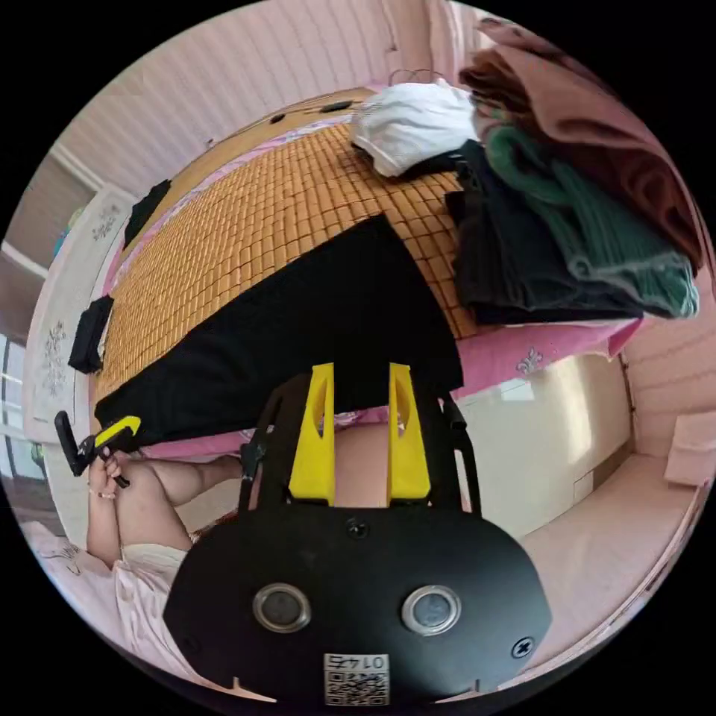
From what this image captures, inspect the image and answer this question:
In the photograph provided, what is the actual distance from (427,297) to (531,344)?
0.156m

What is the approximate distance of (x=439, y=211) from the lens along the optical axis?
27.1 cm

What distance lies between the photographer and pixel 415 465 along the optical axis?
6.5 centimetres

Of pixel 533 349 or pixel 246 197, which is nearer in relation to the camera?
pixel 533 349

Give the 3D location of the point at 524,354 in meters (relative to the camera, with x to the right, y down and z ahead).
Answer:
(0.224, -0.013, 0.228)

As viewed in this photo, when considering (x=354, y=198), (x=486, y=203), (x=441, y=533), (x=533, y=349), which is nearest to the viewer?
(x=441, y=533)

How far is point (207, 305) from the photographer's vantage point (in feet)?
1.144

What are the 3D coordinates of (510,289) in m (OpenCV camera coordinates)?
(0.157, -0.077, 0.173)

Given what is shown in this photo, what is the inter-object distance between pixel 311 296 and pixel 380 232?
0.475 ft

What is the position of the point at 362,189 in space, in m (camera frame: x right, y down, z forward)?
(0.010, -0.332, 0.317)

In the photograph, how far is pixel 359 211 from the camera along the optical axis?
1.000ft

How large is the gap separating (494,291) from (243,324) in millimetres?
353

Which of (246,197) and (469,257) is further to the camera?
(246,197)

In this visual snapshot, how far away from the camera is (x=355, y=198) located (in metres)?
0.315

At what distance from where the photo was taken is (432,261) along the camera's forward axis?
0.259 meters

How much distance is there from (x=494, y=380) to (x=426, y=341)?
0.111 m

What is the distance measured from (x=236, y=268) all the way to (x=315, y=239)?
0.170m

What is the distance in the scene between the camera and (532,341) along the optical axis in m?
0.217

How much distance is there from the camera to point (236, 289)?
334 millimetres

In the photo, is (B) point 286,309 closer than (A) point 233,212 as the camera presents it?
Yes

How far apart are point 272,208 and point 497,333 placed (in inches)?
19.47

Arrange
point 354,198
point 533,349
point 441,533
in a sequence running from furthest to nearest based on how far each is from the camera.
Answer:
1. point 354,198
2. point 533,349
3. point 441,533

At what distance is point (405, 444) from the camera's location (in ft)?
0.237
